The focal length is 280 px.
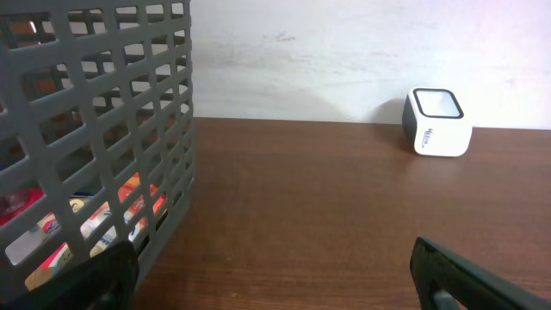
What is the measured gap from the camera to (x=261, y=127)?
0.595 metres

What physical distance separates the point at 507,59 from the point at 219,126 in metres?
0.587

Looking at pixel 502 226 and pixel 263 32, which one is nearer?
pixel 502 226

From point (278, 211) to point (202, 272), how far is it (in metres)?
0.123

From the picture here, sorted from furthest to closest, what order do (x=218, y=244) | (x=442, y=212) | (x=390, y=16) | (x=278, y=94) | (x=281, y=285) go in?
(x=278, y=94)
(x=390, y=16)
(x=442, y=212)
(x=218, y=244)
(x=281, y=285)

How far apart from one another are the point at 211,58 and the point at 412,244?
1.649 ft

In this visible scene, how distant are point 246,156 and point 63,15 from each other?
37.1 cm

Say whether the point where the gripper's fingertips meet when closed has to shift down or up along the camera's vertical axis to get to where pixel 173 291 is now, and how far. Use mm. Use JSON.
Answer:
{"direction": "down", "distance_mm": 98}

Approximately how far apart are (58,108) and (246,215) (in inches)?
10.13

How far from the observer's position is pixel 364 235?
0.333 meters

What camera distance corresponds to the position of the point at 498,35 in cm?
51.7

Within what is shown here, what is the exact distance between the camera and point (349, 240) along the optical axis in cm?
32.6

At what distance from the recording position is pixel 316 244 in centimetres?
32.2

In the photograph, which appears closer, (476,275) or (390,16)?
(476,275)

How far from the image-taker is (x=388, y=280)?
28.1cm

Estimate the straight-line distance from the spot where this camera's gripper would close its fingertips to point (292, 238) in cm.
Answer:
24.2

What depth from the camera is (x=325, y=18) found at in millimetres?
530

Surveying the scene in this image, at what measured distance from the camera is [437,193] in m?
0.404

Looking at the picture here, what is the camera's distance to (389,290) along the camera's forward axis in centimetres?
27.1

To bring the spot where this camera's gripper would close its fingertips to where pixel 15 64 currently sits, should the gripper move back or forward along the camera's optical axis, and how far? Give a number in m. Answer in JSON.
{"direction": "forward", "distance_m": 0.020}

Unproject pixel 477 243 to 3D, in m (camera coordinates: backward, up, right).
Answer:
(-0.322, -0.102, 0.234)

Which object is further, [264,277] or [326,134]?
[326,134]

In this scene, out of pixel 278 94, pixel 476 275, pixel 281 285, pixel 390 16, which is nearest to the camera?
pixel 476 275

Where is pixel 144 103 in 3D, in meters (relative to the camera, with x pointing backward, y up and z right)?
(-0.209, 0.039, -0.099)

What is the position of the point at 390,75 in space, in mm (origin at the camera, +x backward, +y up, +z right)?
(-571, 165, 234)

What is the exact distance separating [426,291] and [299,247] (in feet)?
0.787

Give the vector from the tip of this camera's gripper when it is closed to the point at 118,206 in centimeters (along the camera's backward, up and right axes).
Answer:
(-10.1, -0.2, -11.1)
